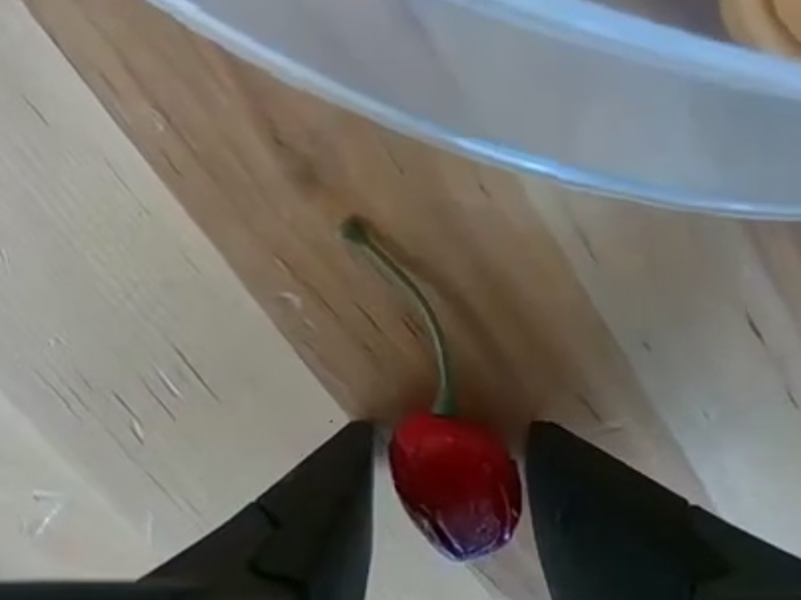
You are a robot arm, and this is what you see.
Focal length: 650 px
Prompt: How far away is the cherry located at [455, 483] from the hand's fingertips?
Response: About 9 mm.

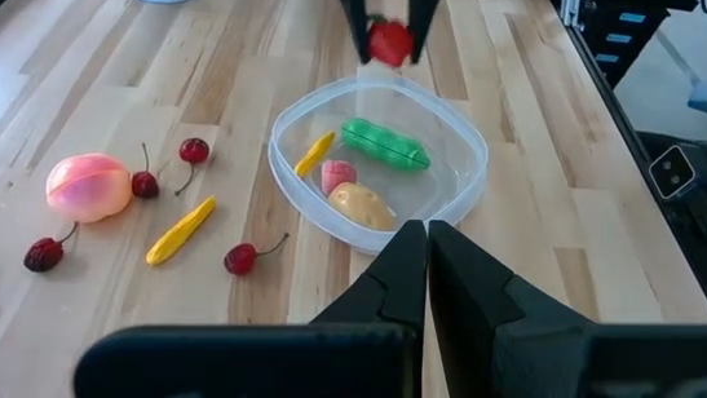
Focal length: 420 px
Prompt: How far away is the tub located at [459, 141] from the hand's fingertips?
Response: About 346 mm.

